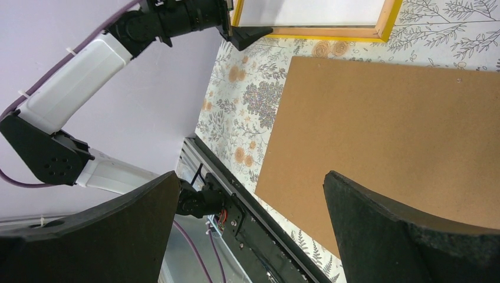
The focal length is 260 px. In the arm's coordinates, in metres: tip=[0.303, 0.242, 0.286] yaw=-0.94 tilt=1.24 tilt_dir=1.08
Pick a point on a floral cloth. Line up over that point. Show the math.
Floral cloth: at (445, 35)
Spot straight below the gripper: (423, 177)
Offset right in the image ≈ 0.040 m
Offset up in the image ≈ 0.177 m
Image right, in the arm's axes = (cos(yaw), sin(yaw)) = (cos(-0.94), sin(-0.94)) = (0.590, -0.808)
Image up, in the arm's axes = (-sin(yaw), cos(yaw)) = (0.808, 0.590)
Move = offset right × image right + offset up × image up = 0.040 × (0.590, -0.808) + 0.177 × (0.808, 0.590) = (0.167, 0.072) m
Goal = tip + move = (0.303, 0.242) + (0.167, 0.072) = (0.470, 0.314) m
Length of the move = √(0.167² + 0.072²) = 0.182 m
Already lined up (within 0.02 m)? 0.182 ≥ 0.02, so no
